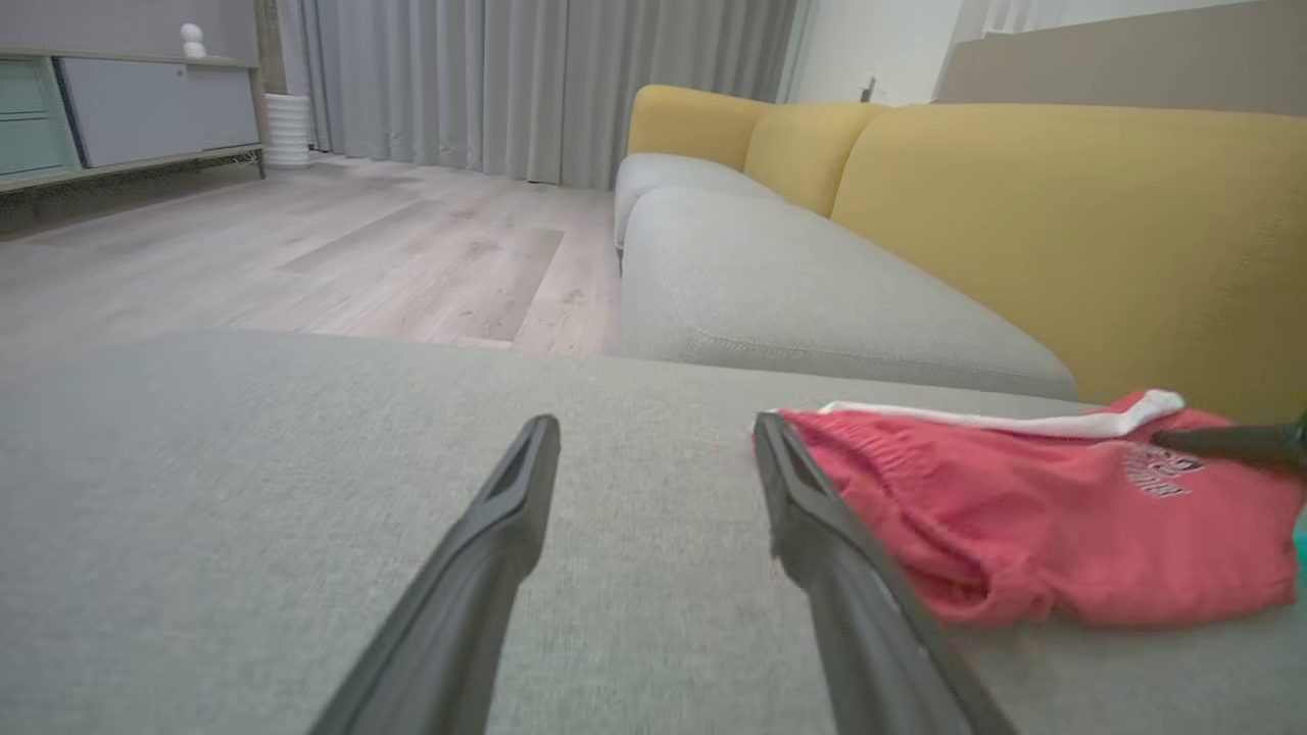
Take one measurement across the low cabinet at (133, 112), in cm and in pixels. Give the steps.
Real span ≈ 37.3 cm
Edge pixels: (133, 55), (133, 168)
Span in the image = 168 - 55 = 113 px
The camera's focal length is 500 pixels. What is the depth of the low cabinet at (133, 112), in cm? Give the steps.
Depth = focal length * real span / span in the image = 500 * 37.3 / 113 = 165.0 cm
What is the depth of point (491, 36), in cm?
303.2
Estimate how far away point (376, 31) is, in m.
2.969
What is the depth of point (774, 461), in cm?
9.4
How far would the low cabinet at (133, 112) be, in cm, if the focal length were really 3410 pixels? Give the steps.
Depth = focal length * real span / span in the image = 3410 * 37.3 / 113 = 1125.6 cm
